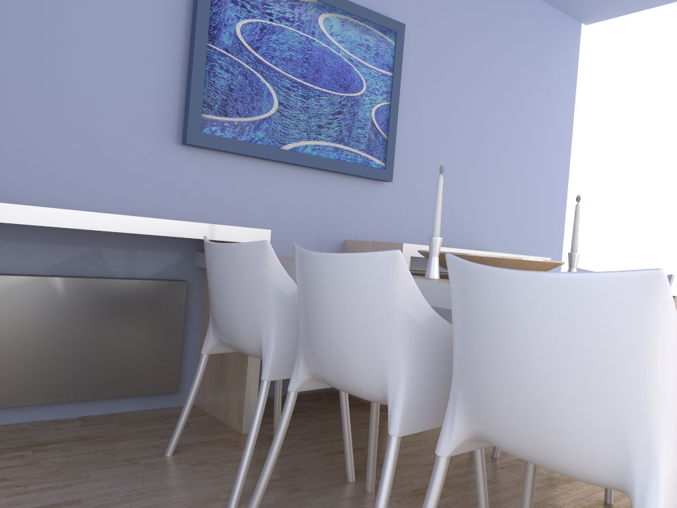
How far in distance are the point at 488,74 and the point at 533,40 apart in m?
0.59

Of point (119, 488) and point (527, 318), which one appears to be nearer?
point (527, 318)

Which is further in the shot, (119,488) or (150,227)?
(150,227)

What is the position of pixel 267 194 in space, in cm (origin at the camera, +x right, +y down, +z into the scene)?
(-36, -30, 298)

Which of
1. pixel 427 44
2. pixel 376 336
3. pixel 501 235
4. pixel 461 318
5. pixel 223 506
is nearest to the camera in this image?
pixel 461 318

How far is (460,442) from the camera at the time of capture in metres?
1.25

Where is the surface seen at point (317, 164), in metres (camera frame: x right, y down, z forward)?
(-0.11, -0.46, 3.07)

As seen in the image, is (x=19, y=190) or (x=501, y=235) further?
(x=501, y=235)

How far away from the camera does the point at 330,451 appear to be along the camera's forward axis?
2.31 metres

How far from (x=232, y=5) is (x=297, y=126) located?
0.63 metres

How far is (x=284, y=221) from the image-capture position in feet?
10.0

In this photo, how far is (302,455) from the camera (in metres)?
2.25

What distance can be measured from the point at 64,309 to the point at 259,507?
1154mm

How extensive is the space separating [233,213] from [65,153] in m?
0.79

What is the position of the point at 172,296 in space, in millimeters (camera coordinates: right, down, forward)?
(-731, 186, 2623)

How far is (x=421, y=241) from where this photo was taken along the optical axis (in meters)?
3.68

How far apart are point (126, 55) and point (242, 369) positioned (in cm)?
141

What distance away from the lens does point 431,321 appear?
1.43m

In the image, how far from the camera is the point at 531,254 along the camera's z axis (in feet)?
14.4

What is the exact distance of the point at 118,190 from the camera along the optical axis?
8.30ft

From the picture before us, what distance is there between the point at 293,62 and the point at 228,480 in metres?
1.96

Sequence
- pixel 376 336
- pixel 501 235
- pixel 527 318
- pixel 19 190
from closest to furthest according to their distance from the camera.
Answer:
pixel 527 318
pixel 376 336
pixel 19 190
pixel 501 235

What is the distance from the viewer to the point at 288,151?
2.96 metres
